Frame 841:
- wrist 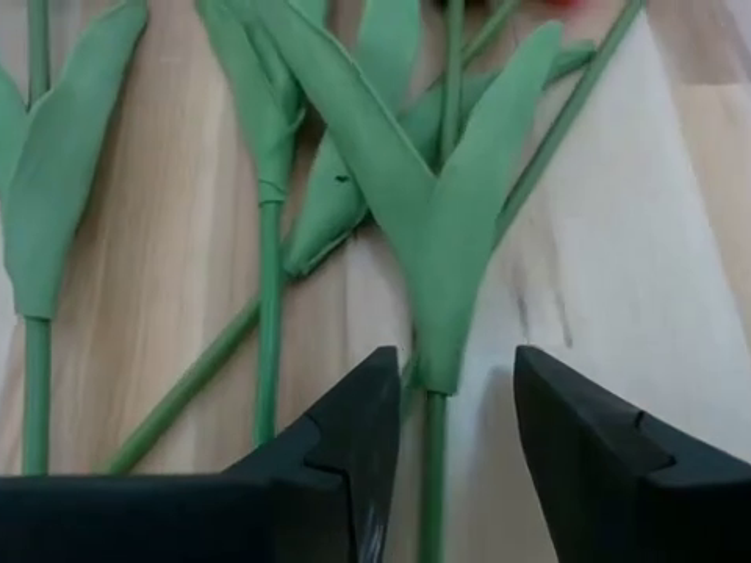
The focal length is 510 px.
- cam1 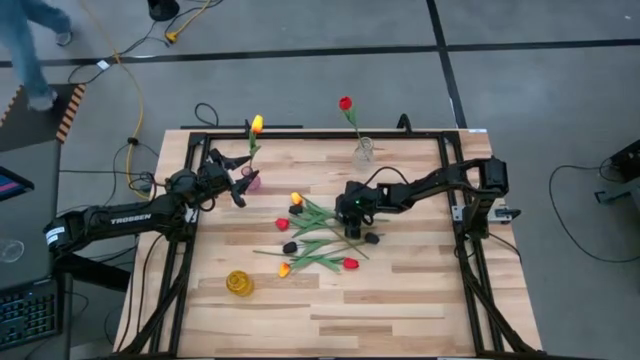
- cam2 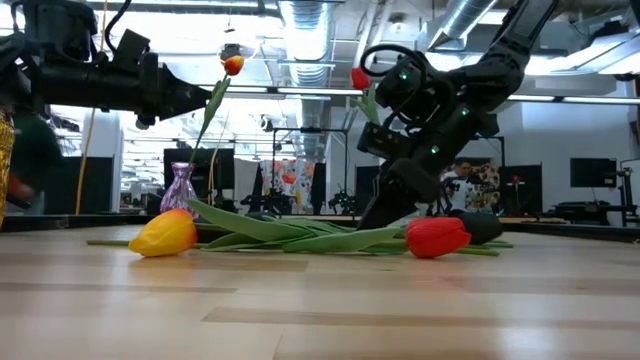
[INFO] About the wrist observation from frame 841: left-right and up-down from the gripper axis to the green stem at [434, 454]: left 0.5 cm, down 1.6 cm
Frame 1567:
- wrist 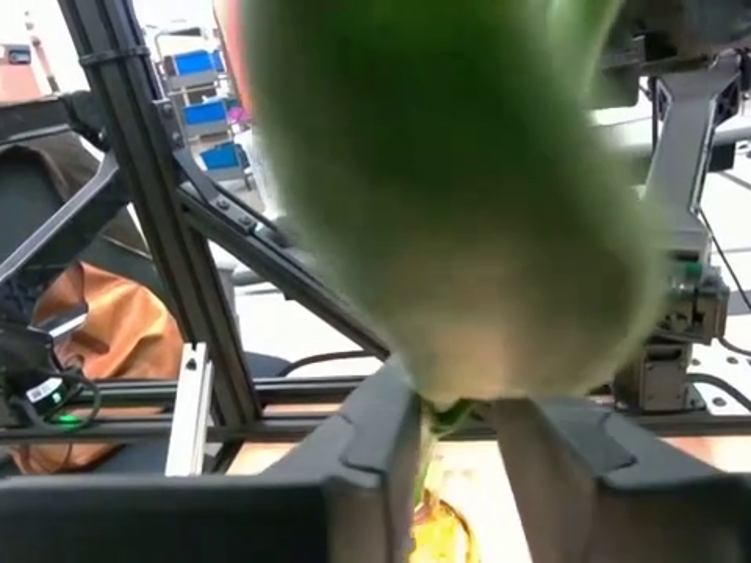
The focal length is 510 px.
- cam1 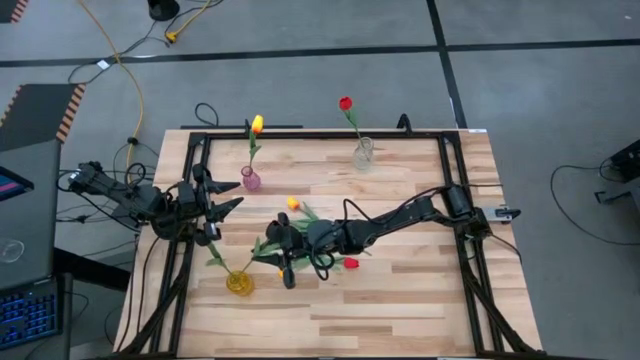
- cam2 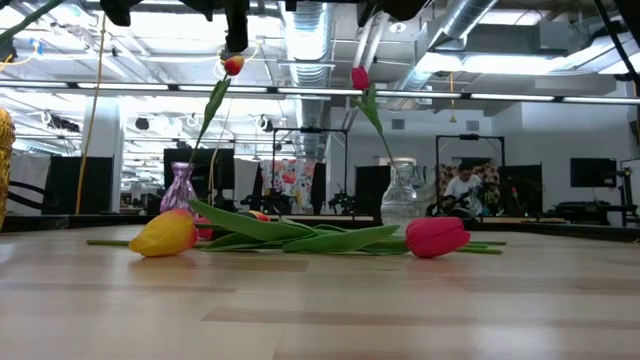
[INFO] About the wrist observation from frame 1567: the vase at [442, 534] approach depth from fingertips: 8.1 cm
